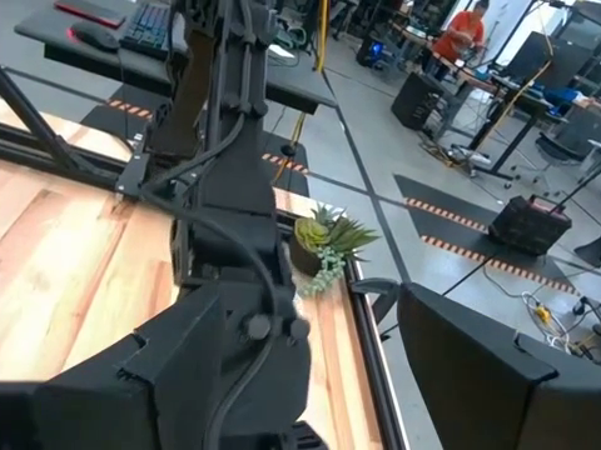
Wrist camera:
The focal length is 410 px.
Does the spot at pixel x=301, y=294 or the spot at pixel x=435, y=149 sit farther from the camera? spot at pixel x=435, y=149
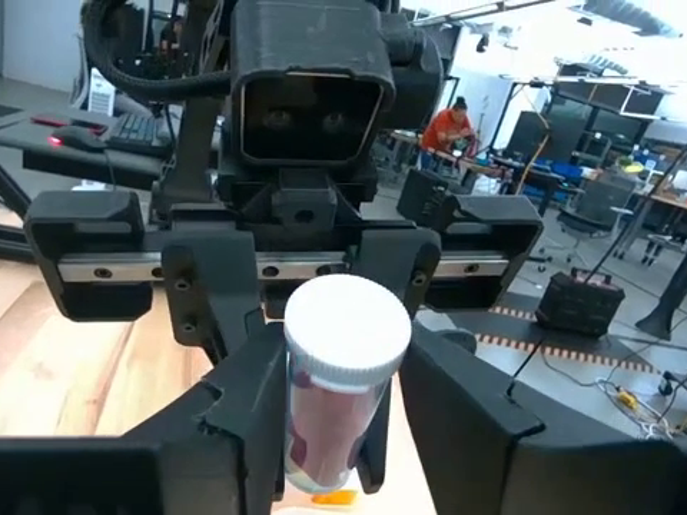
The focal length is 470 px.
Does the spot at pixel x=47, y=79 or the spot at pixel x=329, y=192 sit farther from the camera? spot at pixel x=47, y=79
